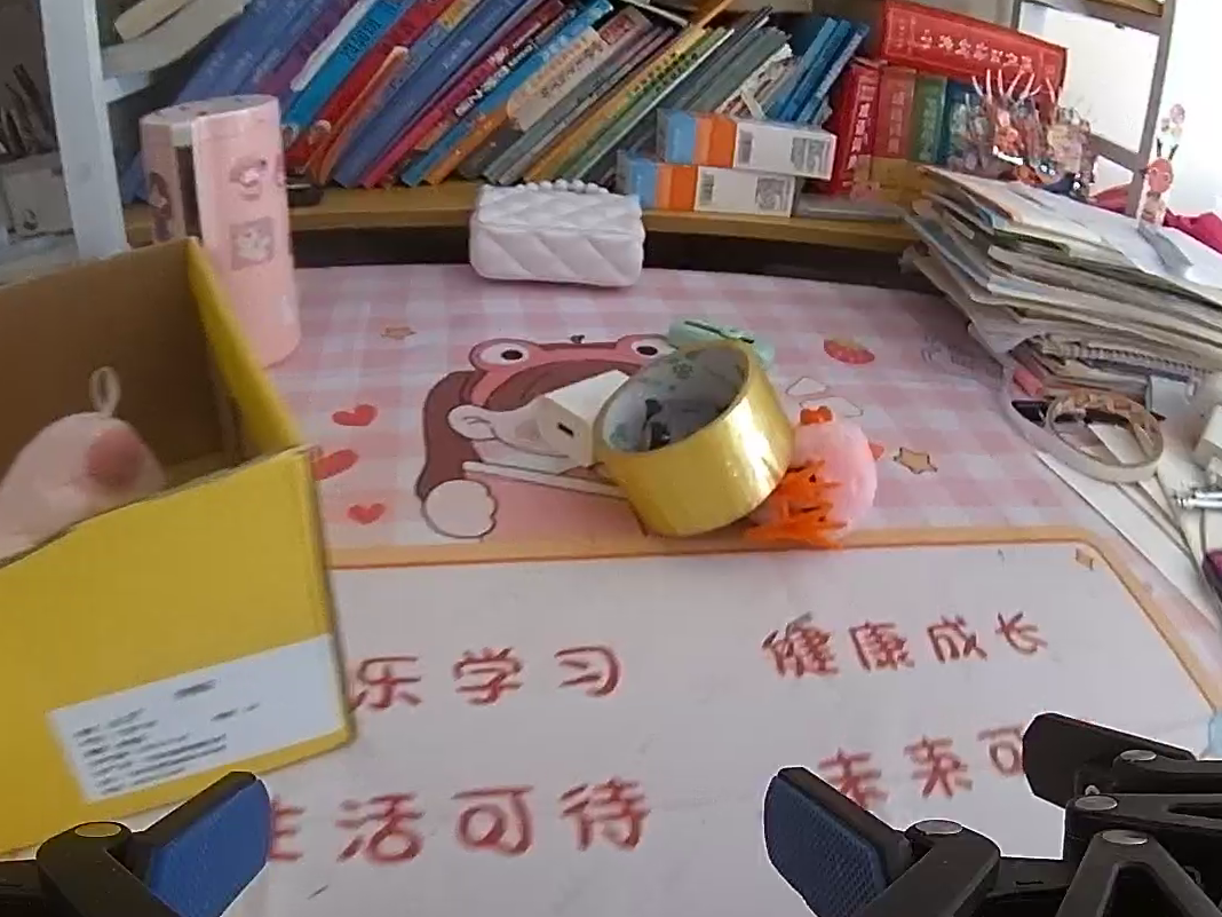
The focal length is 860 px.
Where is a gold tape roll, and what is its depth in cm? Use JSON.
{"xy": [691, 439], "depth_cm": 32.8}
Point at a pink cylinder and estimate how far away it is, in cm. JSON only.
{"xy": [240, 180], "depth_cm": 41.3}
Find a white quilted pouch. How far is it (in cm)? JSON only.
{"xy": [539, 231], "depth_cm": 55.7}
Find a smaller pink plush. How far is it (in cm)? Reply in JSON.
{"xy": [81, 469], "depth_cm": 28.0}
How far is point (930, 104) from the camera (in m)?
0.67
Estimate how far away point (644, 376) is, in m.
0.39
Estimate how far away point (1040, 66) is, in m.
0.60
